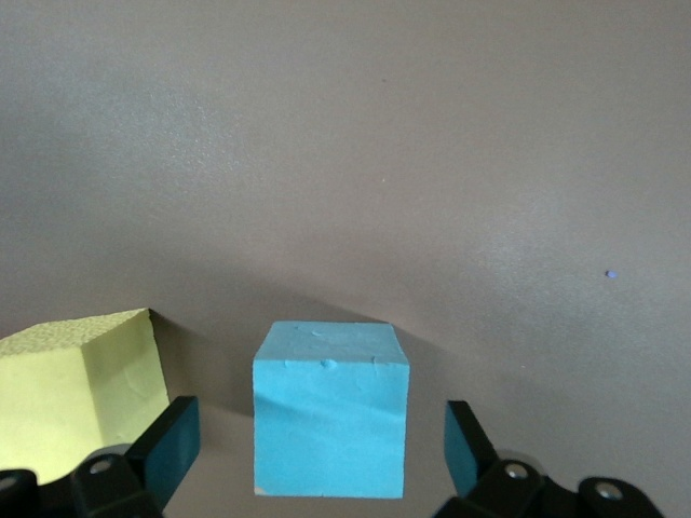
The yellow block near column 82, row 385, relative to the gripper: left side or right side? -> Left.
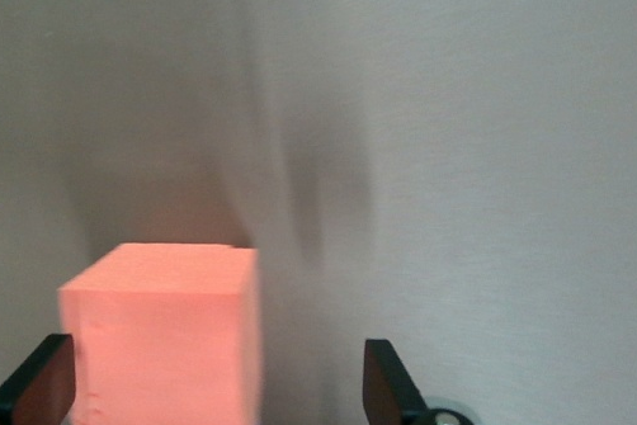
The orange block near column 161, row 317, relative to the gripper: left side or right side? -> Left.
